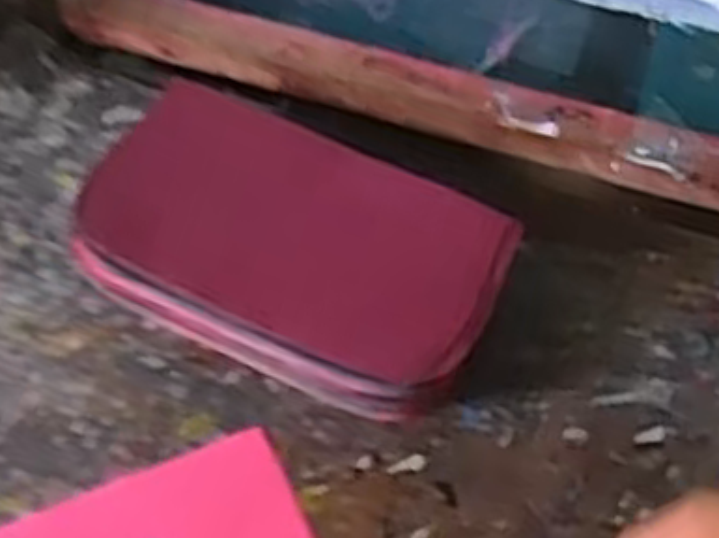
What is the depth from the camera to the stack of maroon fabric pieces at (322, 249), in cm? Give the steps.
Edges: (95, 167), (477, 342)
True span parallel to the image plane ≈ 25.2 cm
Span in pixels = √((477 - 95)² + (342 - 167)²) = 420 px
Focal length ≈ 1320 px
Depth = focal length · true span / span in pixels = 1320 · 25.2 / 420 = 79.2 cm
